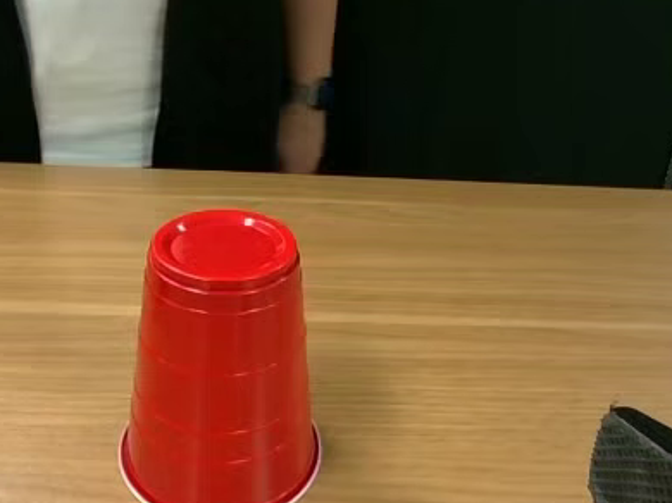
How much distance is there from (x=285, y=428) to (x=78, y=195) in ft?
1.152

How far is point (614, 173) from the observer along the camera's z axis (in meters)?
1.100

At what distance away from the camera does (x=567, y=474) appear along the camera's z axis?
0.342 metres

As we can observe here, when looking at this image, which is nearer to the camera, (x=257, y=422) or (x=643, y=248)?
(x=257, y=422)

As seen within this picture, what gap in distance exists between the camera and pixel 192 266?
0.861 ft

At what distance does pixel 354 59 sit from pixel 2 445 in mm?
707

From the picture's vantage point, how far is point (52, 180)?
22.88 inches

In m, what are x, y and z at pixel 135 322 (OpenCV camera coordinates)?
(-0.125, 0.045, 0.411)

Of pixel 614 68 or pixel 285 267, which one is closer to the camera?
pixel 285 267

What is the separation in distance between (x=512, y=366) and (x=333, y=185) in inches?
10.48

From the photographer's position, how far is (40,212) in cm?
52.6

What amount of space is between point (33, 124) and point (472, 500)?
0.527m

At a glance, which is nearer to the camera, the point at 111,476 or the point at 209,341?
the point at 209,341

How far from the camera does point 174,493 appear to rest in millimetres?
291

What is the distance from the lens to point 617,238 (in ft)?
1.884

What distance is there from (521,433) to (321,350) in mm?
118

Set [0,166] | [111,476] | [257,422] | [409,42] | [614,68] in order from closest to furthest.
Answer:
[257,422]
[111,476]
[0,166]
[409,42]
[614,68]

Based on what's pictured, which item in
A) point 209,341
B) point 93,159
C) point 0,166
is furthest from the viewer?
point 93,159

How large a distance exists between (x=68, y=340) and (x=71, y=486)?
0.112 m

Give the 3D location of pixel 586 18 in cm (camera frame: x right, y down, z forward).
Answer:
(35.2, -33.0, 95.6)

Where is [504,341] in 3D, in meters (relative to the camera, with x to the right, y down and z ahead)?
(0.103, 0.056, 0.433)

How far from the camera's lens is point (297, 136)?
28.08 inches

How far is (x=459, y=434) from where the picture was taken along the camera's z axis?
0.359 metres
